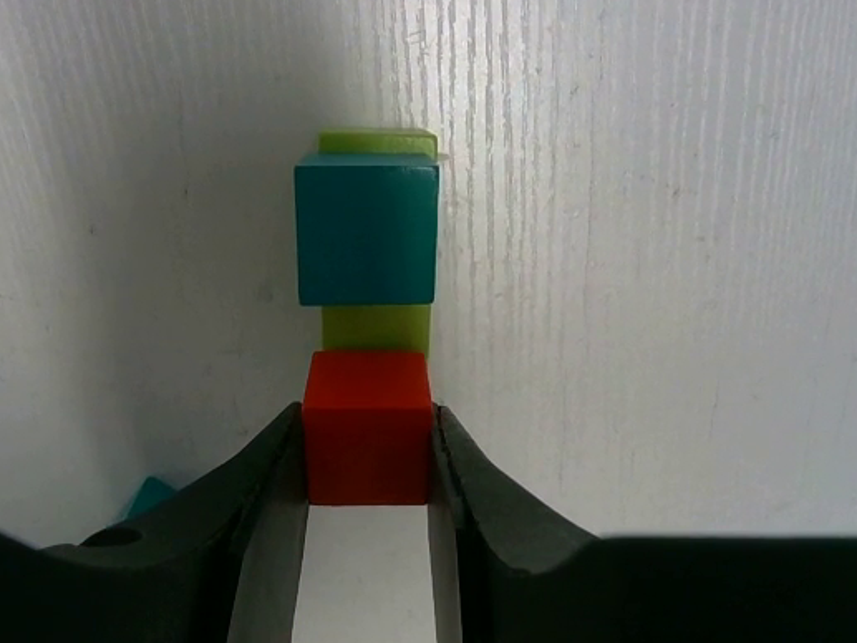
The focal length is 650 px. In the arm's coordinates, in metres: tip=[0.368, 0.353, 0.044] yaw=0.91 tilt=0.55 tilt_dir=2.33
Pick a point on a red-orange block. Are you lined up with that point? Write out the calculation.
Red-orange block: at (367, 406)
Where the gripper would land: (370, 421)
Offset right in the picture: about -0.001 m
Offset up in the picture: about 0.012 m
Picture right, in the arm's axes = (cos(yaw), sin(yaw)) = (cos(0.91), sin(0.91)) = (0.614, 0.790)
Picture up, in the arm's axes = (-sin(yaw), cos(yaw)) = (-0.790, 0.614)
Move = offset right * picture right + offset up * picture up = -0.001 * (0.614, 0.790) + 0.012 * (-0.790, 0.614) = (-0.010, 0.007) m
Goal = tip + move = (0.368, 0.353) + (-0.010, 0.007) = (0.358, 0.360) m
Length of the move = sqrt((-0.010)^2 + 0.007^2) = 0.012 m
Lined up (within 0.02 m)? 0.012 < 0.02, so yes
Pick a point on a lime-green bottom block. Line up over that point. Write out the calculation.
Lime-green bottom block: at (400, 327)
Where the gripper would land: (370, 421)
Offset right in the picture: about 0.007 m
Offset up in the picture: about 0.021 m
Picture right, in the arm's axes = (cos(yaw), sin(yaw)) = (cos(0.91), sin(0.91)) = (0.614, 0.790)
Picture up, in the arm's axes = (-sin(yaw), cos(yaw)) = (-0.790, 0.614)
Move = offset right * picture right + offset up * picture up = 0.007 * (0.614, 0.790) + 0.021 * (-0.790, 0.614) = (-0.012, 0.018) m
Goal = tip + move = (0.368, 0.353) + (-0.012, 0.018) = (0.356, 0.371) m
Length of the move = sqrt((-0.012)^2 + 0.018^2) = 0.022 m
Lined up before moving (within 0.02 m)? 0.022 >= 0.02, so no
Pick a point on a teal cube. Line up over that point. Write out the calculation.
Teal cube: at (367, 207)
Where the gripper would land: (370, 421)
Offset right in the picture: about -0.001 m
Offset up in the picture: about 0.051 m
Picture right, in the arm's axes = (cos(yaw), sin(yaw)) = (cos(0.91), sin(0.91)) = (0.614, 0.790)
Picture up, in the arm's axes = (-sin(yaw), cos(yaw)) = (-0.790, 0.614)
Move = offset right * picture right + offset up * picture up = -0.001 * (0.614, 0.790) + 0.051 * (-0.790, 0.614) = (-0.041, 0.031) m
Goal = tip + move = (0.368, 0.353) + (-0.041, 0.031) = (0.327, 0.384) m
Length of the move = sqrt((-0.041)^2 + 0.031^2) = 0.051 m
Lined up before moving (within 0.02 m)? 0.051 >= 0.02, so no
